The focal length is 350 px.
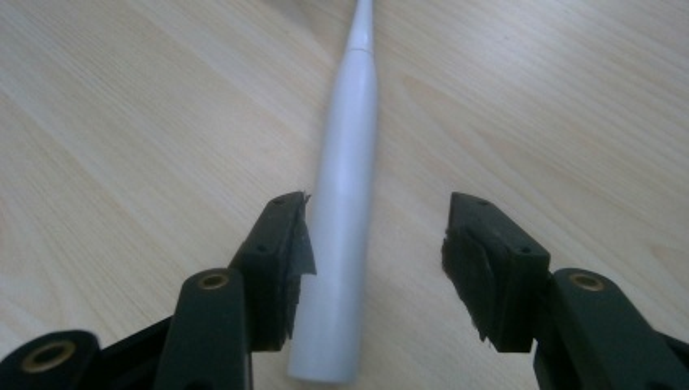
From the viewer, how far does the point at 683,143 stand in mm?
185

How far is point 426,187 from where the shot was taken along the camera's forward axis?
17.3 centimetres

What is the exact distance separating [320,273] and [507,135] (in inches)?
4.79

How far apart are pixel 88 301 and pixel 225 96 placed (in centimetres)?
11.5

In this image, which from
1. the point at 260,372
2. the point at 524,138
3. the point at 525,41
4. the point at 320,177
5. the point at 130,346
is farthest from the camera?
the point at 525,41

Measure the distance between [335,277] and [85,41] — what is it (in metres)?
0.197

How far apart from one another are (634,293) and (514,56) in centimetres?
13.7

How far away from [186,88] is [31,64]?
88mm

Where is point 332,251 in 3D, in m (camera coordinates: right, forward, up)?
(-0.005, 0.147, -0.023)

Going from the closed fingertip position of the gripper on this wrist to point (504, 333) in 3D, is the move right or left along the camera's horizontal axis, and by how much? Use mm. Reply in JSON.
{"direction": "right", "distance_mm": 24}

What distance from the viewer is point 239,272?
69mm

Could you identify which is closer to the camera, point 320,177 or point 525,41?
point 320,177

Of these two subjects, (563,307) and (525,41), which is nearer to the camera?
(563,307)

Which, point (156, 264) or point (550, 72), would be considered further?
point (550, 72)

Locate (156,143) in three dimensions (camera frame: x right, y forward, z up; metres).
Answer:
(-0.095, 0.178, 0.026)

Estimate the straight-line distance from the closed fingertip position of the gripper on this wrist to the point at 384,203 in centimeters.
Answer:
5.8

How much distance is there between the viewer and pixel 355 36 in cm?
19.5

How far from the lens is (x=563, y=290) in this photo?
0.063 metres

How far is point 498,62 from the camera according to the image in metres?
0.202

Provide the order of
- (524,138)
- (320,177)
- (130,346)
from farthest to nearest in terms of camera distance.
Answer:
(524,138) → (320,177) → (130,346)

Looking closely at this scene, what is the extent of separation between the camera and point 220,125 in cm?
18.3

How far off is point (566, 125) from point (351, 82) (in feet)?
0.385

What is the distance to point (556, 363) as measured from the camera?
0.064 m

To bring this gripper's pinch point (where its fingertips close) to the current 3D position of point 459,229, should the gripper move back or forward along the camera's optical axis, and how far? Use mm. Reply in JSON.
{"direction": "back", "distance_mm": 26}

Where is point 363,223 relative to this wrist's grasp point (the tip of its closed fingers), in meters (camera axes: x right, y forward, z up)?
(0.000, 0.045, -0.006)

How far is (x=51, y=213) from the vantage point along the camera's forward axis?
0.537 feet

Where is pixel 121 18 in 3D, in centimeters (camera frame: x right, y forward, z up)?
(-13.2, 20.7, 10.4)
